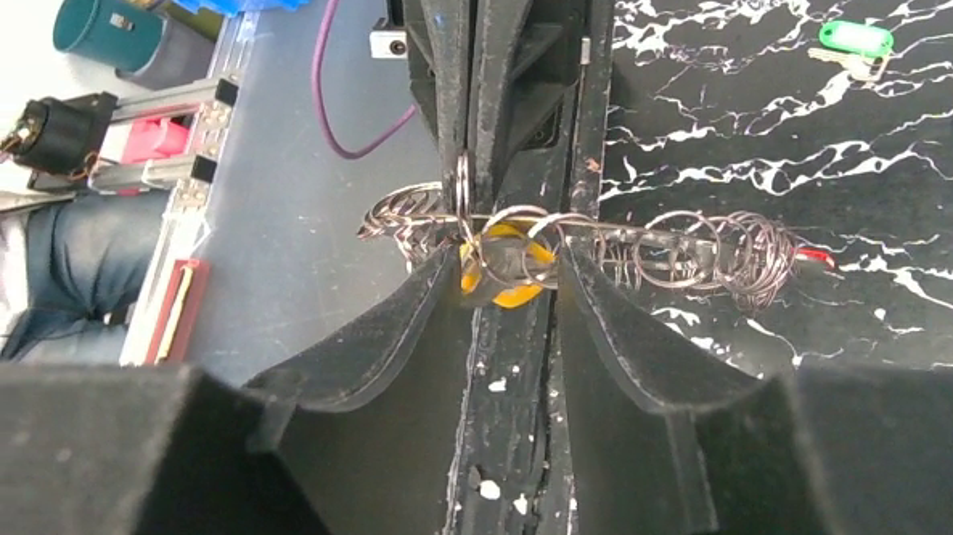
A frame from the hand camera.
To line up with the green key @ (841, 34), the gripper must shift right.
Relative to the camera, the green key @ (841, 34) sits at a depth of 45.3 centimetres.
